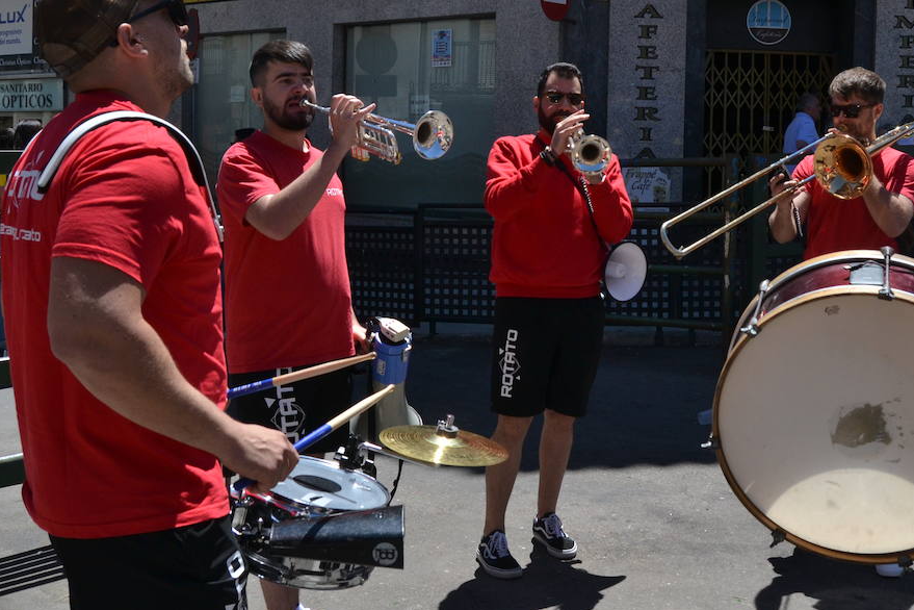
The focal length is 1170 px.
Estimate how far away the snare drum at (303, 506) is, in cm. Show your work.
Edge pixels: (230, 497), (390, 497)
True size ≈ 34.2 cm
Size in pixels = 390 − 230 = 160 px
Depth = focal length × true size / size in pixels = 1170 × 34.2 / 160 = 250.1 cm
